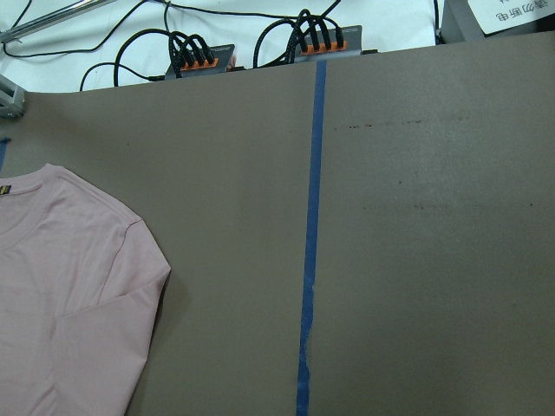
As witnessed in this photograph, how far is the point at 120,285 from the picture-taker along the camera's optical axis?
1.299 feet

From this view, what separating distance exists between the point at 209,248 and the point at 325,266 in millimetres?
114

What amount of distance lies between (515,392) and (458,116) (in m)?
0.223

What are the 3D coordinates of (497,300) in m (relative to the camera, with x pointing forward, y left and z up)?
(0.302, -0.165, -0.071)

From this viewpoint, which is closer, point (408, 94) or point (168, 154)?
point (408, 94)

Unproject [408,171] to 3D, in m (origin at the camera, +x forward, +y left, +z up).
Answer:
(0.351, -0.114, 0.031)

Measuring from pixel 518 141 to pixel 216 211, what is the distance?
273 mm

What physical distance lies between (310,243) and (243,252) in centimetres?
6.4

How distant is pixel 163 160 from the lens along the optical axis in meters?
0.430

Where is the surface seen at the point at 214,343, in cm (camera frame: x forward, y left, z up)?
(35.4, 5.6, -12.1)

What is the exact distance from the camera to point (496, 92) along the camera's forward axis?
35.0cm

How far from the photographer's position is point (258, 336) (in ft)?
1.131

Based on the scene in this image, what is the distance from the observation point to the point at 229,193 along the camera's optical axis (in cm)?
39.5

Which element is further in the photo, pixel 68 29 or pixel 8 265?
pixel 68 29

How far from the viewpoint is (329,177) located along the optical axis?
370 mm

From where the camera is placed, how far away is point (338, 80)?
39.8 centimetres

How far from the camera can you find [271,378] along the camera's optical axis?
0.331 m

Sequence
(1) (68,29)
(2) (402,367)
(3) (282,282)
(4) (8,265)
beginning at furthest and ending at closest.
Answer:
(1) (68,29) > (4) (8,265) > (3) (282,282) > (2) (402,367)

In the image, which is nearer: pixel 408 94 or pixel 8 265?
pixel 408 94

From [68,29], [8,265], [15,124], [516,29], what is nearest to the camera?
[516,29]

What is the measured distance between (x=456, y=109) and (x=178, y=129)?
0.915 ft

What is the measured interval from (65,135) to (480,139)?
0.451 meters

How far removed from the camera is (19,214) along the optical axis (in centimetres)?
46.4
